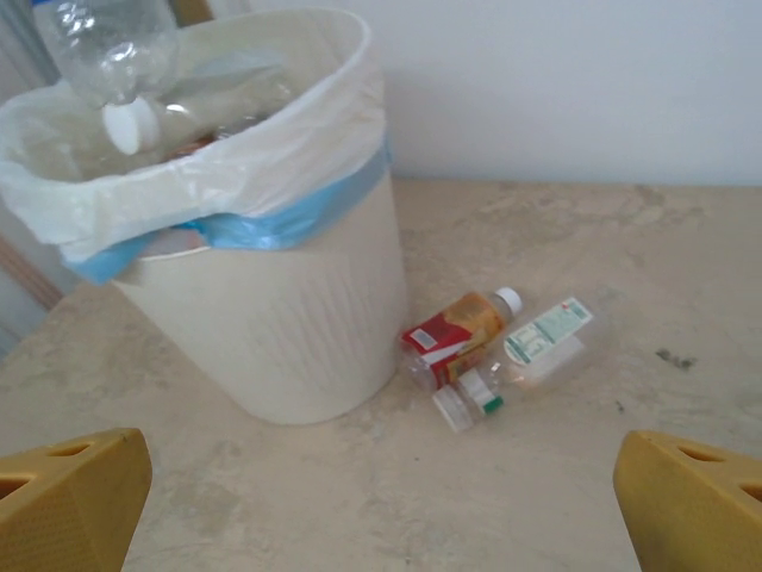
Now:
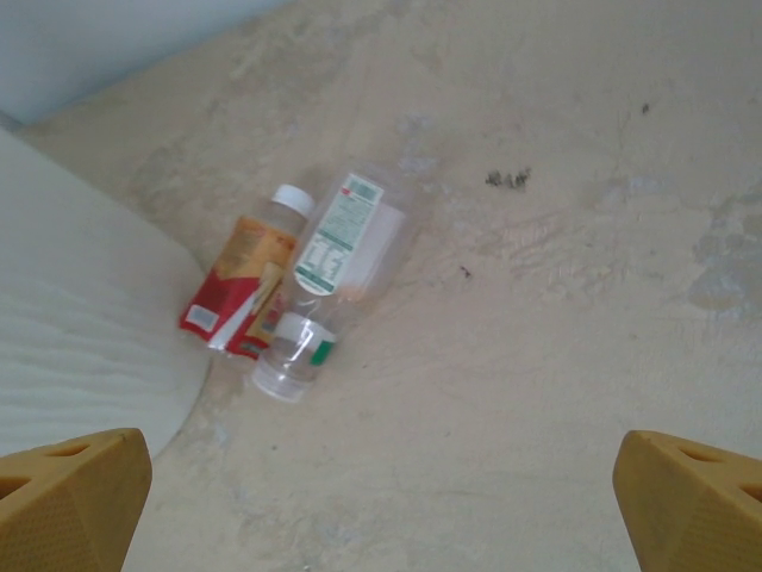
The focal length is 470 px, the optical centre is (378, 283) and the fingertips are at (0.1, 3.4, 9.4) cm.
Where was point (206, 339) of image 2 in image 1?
[421, 353]
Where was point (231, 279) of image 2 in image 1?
[453, 325]
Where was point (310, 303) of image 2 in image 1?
[495, 369]
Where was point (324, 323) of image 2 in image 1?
[493, 391]
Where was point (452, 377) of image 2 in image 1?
[584, 474]
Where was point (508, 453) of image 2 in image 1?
[615, 552]
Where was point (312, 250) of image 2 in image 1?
[524, 332]
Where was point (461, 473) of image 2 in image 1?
[567, 548]
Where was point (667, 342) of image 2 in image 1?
out of view
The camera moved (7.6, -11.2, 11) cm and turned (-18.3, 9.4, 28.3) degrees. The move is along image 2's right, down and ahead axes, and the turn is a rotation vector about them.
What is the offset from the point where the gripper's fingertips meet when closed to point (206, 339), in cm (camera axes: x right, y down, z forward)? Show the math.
Same point in image 1: (421, 353)
Lens distortion: small
Without the rotation = (421, 353) rotated by (18.3, -9.4, -28.3) degrees = (338, 197)
Parallax in y = 197 − 339 = -142 px
Pixels from centre = 197 − 283 = -86 px
Depth = (focal length × move down − pixels from centre × move ahead) / parallax = (470 × (-11.2) − (-86) × 11) / (-142) = (-5264 − (-946)) / (-142) = -4318 / (-142) = 30.4 cm
Right of the camera = (x − centre x) × depth / focal length = (206 − 378) × 30.4 / 470 = -11.1 cm
Down from the camera = (y − centre y) × depth / focal length = (339 − 283) × 30.4 / 470 = 3.6 cm
From the fingertips = (right, down, depth) − fingertips = (-11.1, 3.6, 30.4) − (0.1, 3.4, 9.4) = (-11.2, 0.2, 21.0) cm
Would the fingertips close on that exact spot? no
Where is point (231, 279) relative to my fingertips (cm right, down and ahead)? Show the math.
Same point in image 1: (453, 325)
Lens distortion: small
Without the rotation = (453, 325) rotated by (18.3, -9.4, -28.3) degrees = (353, 156)
Parallax in y = 156 − 279 = -123 px
Pixels from centre = 156 − 283 = -127 px
Depth = (focal length × move down − pixels from centre × move ahead) / parallax = (470 × (-11.2) − (-127) × 11) / (-123) = (-5264 − (-1397)) / (-123) = -3867 / (-123) = 31.4 cm
Right of the camera = (x − centre x) × depth / focal length = (231 − 378) × 31.4 / 470 = -9.8 cm
Down from the camera = (y − centre y) × depth / focal length = (279 − 283) × 31.4 / 470 = -0.3 cm
From the fingertips = (right, down, depth) − fingertips = (-9.8, -0.3, 31.4) − (0.1, 3.4, 9.4) = (-9.9, -3.7, 22.0) cm
Would the fingertips close on that exact spot? no
